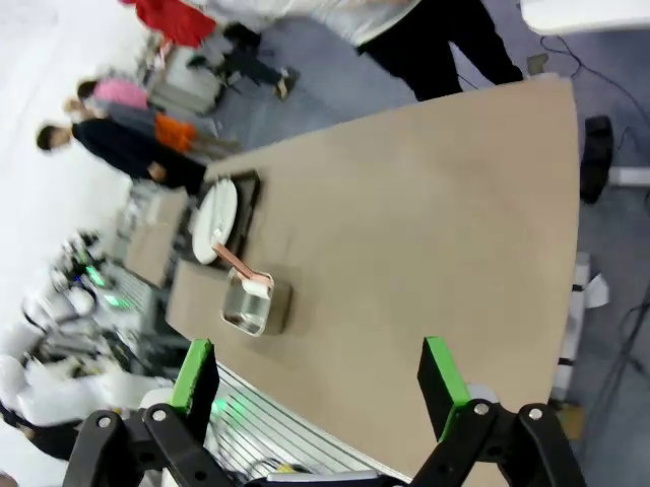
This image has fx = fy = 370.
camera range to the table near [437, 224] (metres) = 0.534
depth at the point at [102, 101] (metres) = 2.748
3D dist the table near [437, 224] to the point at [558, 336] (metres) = 0.243
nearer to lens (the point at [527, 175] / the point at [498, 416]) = point at [498, 416]
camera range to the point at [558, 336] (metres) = 0.365
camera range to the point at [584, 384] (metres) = 0.912
